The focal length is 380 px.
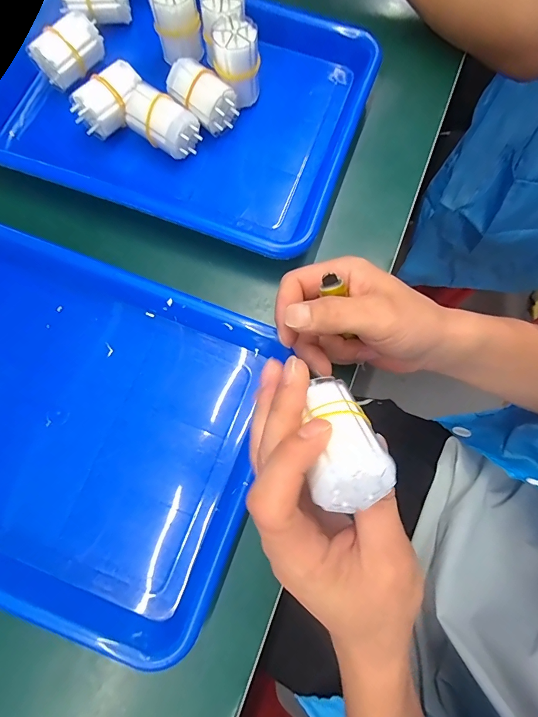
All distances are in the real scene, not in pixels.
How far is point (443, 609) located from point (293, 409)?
264 millimetres

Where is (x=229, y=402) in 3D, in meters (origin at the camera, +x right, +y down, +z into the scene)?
(-0.033, 0.036, 0.311)

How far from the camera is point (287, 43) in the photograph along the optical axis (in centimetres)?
38.1

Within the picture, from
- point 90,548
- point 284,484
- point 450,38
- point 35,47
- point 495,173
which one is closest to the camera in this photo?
point 284,484

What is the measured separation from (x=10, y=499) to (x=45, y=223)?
0.792ft

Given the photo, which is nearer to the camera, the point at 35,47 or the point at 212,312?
the point at 212,312

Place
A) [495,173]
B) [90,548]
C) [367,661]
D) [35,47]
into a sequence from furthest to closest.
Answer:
[495,173] > [35,47] > [90,548] > [367,661]

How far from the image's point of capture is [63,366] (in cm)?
31.6

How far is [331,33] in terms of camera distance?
36.5cm

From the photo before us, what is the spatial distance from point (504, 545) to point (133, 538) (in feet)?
1.059

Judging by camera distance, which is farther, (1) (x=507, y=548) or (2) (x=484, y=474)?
(2) (x=484, y=474)

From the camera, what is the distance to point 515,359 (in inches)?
11.44

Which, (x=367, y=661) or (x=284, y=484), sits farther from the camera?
(x=367, y=661)

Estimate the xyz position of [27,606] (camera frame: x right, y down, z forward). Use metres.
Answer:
(-0.161, 0.165, 0.253)

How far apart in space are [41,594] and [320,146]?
1.398 feet

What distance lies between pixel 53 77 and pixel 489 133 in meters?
0.544

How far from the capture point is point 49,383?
31.2cm

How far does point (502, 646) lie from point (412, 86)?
514mm

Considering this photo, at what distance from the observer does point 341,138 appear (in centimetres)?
34.4

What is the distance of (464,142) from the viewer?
535 millimetres

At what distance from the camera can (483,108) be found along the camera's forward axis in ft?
1.606

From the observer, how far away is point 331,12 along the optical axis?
1.545 feet

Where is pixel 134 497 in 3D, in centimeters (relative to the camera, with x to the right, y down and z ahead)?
(-10.3, 10.7, 29.1)
